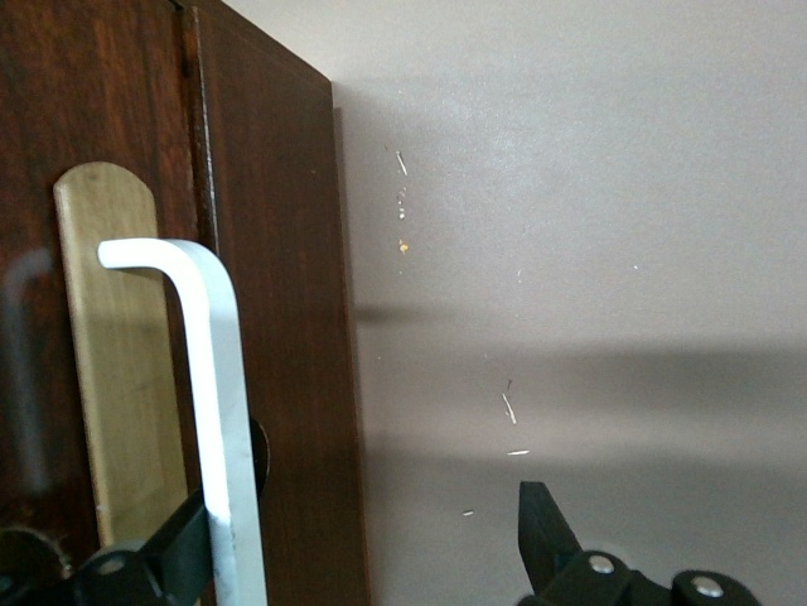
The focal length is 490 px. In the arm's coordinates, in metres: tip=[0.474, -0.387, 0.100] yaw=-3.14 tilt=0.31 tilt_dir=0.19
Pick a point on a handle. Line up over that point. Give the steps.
Handle: pixel (223, 404)
Spot straight below the gripper: (449, 393)
Gap right in the picture ~ -0.024 m
Gap up in the picture ~ 0.044 m (as if seen from straight overhead; perspective puts the point's pixel below the landing spot)
Picture right, in the arm's axes = (cos(yaw), sin(yaw)) = (cos(-3.14), sin(-3.14)) = (-1.000, -0.002)
Picture up, in the arm's axes = (-sin(yaw), cos(yaw)) = (0.002, -1.000)
Move = gap right * picture right + gap up * picture up = -0.024 * (-1.000, -0.002) + 0.044 * (0.002, -1.000) = (0.024, -0.044) m
Goal = tip + move = (0.474, -0.387) + (0.024, -0.044) = (0.498, -0.431) m
Distance to move = sqrt(0.024**2 + (-0.044)**2) = 0.050 m
Already lined up (within 0.02 m)? 0.050 >= 0.02, so no
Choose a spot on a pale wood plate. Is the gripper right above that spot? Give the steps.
Pale wood plate: pixel (119, 378)
Spot straight below the gripper: (449, 393)
Gap right in the picture ~ -0.054 m
Gap up in the picture ~ 0.050 m
Picture right, in the arm's axes = (cos(yaw), sin(yaw)) = (cos(-3.14), sin(-3.14)) = (-1.000, -0.002)
Picture up, in the arm's axes = (-sin(yaw), cos(yaw)) = (0.002, -1.000)
Move = gap right * picture right + gap up * picture up = -0.054 * (-1.000, -0.002) + 0.050 * (0.002, -1.000) = (0.054, -0.050) m
Goal = tip + move = (0.474, -0.387) + (0.054, -0.050) = (0.528, -0.437) m
Distance to move = sqrt(0.054**2 + (-0.050)**2) = 0.074 m
Lined up (within 0.02 m)? 0.074 >= 0.02, so no
